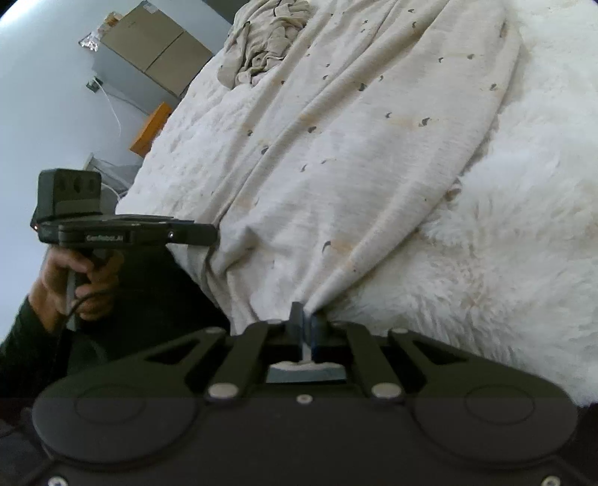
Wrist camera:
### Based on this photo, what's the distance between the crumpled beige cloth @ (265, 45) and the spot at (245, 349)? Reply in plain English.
It comes to 0.531 m.

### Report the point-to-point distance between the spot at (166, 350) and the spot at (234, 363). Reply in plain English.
roughly 0.024 m

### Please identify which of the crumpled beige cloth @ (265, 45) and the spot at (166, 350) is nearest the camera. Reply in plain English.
The spot at (166, 350) is nearer.

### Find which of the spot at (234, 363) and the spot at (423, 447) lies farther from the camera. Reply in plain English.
The spot at (234, 363) lies farther out.

